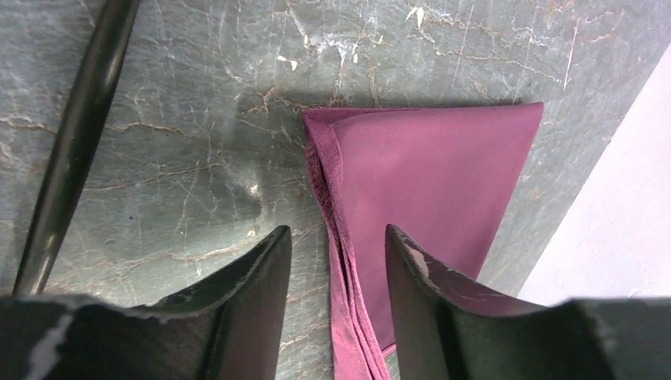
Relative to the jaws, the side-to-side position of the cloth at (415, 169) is 46 mm to the right.
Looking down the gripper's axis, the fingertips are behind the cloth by 55 mm.
